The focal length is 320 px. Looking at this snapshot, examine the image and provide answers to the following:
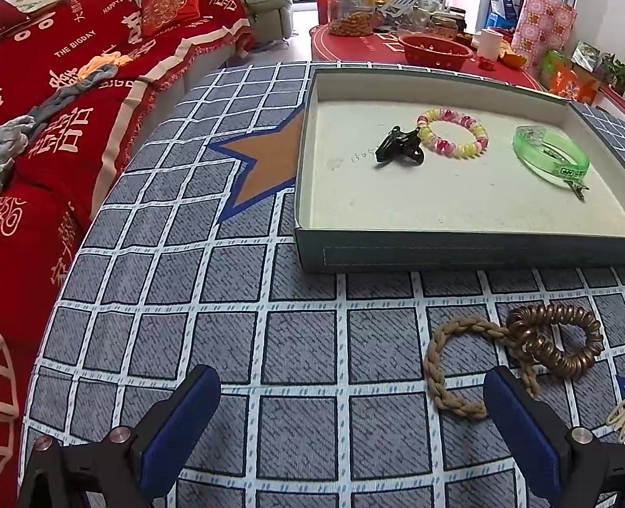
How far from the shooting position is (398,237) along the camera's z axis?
0.138m

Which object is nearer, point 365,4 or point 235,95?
point 235,95

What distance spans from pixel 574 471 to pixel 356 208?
172mm

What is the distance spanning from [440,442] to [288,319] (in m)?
0.091

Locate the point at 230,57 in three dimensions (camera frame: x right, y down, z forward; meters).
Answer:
(-0.564, -1.266, 1.728)

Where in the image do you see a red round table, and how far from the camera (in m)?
(389, 43), 0.811 m

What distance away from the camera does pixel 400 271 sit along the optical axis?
163 millimetres

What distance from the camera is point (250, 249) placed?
18.0 centimetres

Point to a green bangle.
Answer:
(551,157)

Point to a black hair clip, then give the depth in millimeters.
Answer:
(398,147), 209 millimeters

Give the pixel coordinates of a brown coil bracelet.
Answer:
(556, 339)

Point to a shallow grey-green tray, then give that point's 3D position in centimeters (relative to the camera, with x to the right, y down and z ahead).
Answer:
(482, 254), at (8.6, -0.1, 14.5)

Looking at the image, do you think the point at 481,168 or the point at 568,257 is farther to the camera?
the point at 481,168

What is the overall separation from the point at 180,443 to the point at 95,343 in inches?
4.72

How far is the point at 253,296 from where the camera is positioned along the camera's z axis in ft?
0.531

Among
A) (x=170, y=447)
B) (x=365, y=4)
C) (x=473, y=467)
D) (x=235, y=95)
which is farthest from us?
(x=365, y=4)

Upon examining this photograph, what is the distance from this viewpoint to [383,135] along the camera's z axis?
24.0cm

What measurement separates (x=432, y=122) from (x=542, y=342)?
0.211 m

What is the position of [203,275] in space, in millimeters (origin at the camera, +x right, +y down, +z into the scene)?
(-62, 12, 172)

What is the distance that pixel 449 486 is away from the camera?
0.314ft

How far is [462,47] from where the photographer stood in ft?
1.980

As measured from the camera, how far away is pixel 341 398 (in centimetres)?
12.6

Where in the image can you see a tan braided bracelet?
(443, 372)
